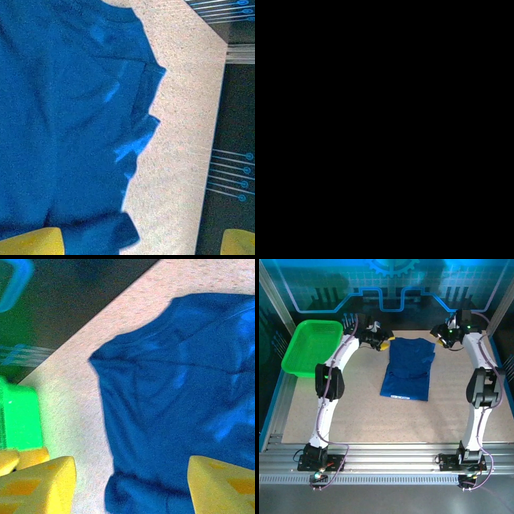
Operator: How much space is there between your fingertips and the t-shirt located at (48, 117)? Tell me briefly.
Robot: Around 17.6 centimetres, I'd say.
